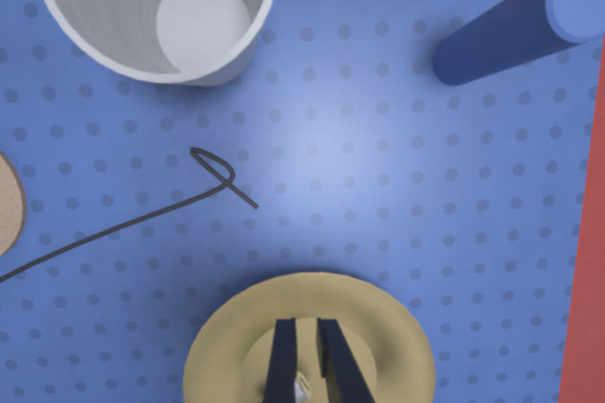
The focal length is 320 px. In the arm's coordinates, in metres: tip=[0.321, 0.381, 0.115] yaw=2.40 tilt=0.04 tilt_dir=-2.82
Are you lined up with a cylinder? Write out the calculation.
Cylinder: pixel (520, 36)
Where the gripper would land: (295, 263)
Offset right in the picture ~ 0.082 m
Offset up in the picture ~ 0.119 m
Picture right, in the arm's axes = (cos(yaw), sin(yaw)) = (cos(2.40), sin(2.40)) = (-0.737, 0.675)
Picture up, in the arm's axes = (-sin(yaw), cos(yaw)) = (-0.675, -0.737)
Move = offset right * picture right + offset up * picture up = 0.082 * (-0.737, 0.675) + 0.119 * (-0.675, -0.737) = (-0.141, -0.032) m
Target = tip + move = (0.321, 0.381) + (-0.141, -0.032) = (0.180, 0.349) m
Distance to move = sqrt((-0.141)**2 + (-0.032)**2) = 0.145 m
Lined up (within 0.02 m)? 0.145 >= 0.02, so no
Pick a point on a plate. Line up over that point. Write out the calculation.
Plate: pixel (246, 342)
Where the gripper would land: (295, 263)
Offset right in the picture ~ -0.033 m
Offset up in the picture ~ -0.054 m
Picture right, in the arm's axes = (cos(yaw), sin(yaw)) = (cos(2.40), sin(2.40)) = (-0.737, 0.675)
Picture up, in the arm's axes = (-sin(yaw), cos(yaw)) = (-0.675, -0.737)
Move = offset right * picture right + offset up * picture up = -0.033 * (-0.737, 0.675) + (-0.054) * (-0.675, -0.737) = (0.061, 0.018) m
Target = tip + move = (0.321, 0.381) + (0.061, 0.018) = (0.382, 0.399) m
Distance to move = sqrt(0.061**2 + 0.018**2) = 0.064 m
Lined up already (within 0.02 m)? 0.064 >= 0.02, so no
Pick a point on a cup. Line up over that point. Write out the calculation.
Cup: pixel (166, 36)
Where the gripper would land: (295, 263)
Offset right in the picture ~ -0.074 m
Offset up in the picture ~ 0.136 m
Picture right, in the arm's axes = (cos(yaw), sin(yaw)) = (cos(2.40), sin(2.40)) = (-0.737, 0.675)
Picture up, in the arm's axes = (-sin(yaw), cos(yaw)) = (-0.675, -0.737)
Move = offset right * picture right + offset up * picture up = -0.074 * (-0.737, 0.675) + 0.136 * (-0.675, -0.737) = (-0.037, -0.150) m
Target = tip + move = (0.321, 0.381) + (-0.037, -0.150) = (0.284, 0.231) m
Distance to move = sqrt((-0.037)**2 + (-0.150)**2) = 0.154 m
Lined up already (within 0.02 m)? 0.154 >= 0.02, so no
